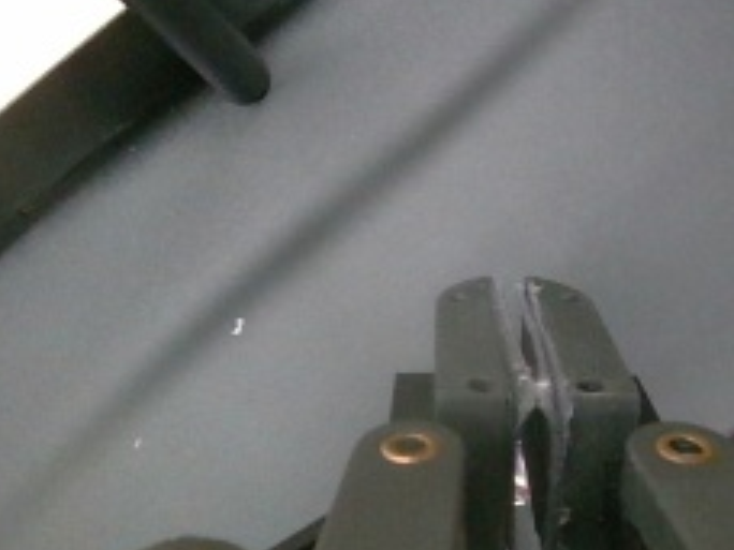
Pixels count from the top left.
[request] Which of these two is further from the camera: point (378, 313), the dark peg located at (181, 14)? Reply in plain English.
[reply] Point (378, 313) sits farther back.
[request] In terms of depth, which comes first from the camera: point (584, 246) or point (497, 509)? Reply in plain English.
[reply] Point (497, 509), I think.
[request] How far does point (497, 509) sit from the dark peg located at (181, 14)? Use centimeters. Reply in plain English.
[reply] The distance is about 9.2 centimeters.
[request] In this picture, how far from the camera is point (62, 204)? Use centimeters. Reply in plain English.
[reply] 15.9 centimeters from the camera.
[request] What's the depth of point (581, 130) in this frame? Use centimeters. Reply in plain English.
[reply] I'd estimate 14.7 centimeters.
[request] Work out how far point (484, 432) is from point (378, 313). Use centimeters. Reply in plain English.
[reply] About 7.3 centimeters, straight-line.
